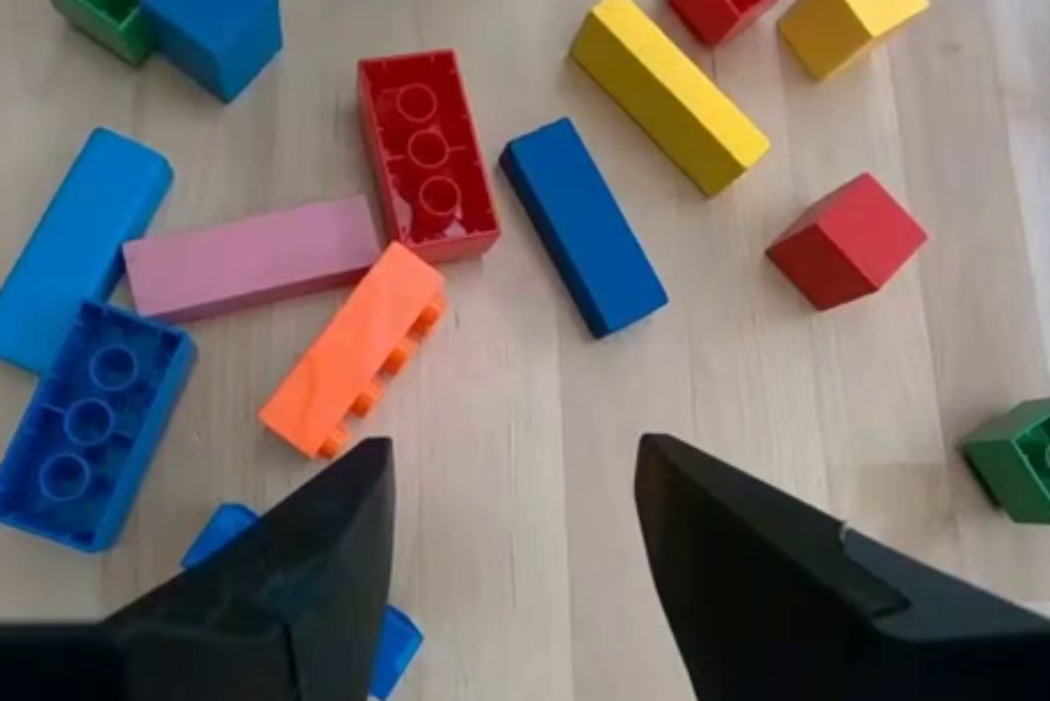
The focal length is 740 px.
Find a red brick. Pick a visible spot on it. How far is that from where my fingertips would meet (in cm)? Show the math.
Where the fingertips would meet: at (510, 484), depth: about 10.9 cm
Red brick: at (425, 151), depth: about 23.5 cm
Ahead = object depth - fingertip depth = 23.5 - 10.9 = 12.6 cm
Right of the fingertips: about -1.5 cm
Down from the fingertips: about -8.4 cm
Distance = sqrt(ahead^2 + right^2 + down^2) = sqrt(12.6^2 + (-1.5)^2 + (-8.4)^2) = 15.2 cm
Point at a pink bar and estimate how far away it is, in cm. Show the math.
Position in the image: (256, 256)
Edges: (129, 286), (378, 236)
Size in pixels = sqrt((378 - 129)^2 + (286 - 236)^2) = 254 px
True size: about 7.5 cm
Distance = focal length * true size / size in pixels = 740 * 7.5 / 254 = 21.9 cm
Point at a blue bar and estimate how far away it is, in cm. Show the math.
Position in the image: (583, 224)
Edges: (532, 132), (634, 323)
Size in pixels = sqrt((634 - 532)^2 + (323 - 132)^2) = 217 px
True size: about 7.2 cm
Distance = focal length * true size / size in pixels = 740 * 7.2 / 217 = 24.6 cm
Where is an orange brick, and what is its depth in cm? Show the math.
Position in the image: (357, 348)
Edges: (292, 444), (424, 260)
Size in pixels = sqrt((424 - 292)^2 + (444 - 260)^2) = 226 px
True size: about 6.3 cm
Distance = focal length * true size / size in pixels = 740 * 6.3 / 226 = 20.6 cm
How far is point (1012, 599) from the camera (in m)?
0.25
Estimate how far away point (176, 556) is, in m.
0.22
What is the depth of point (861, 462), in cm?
25.6
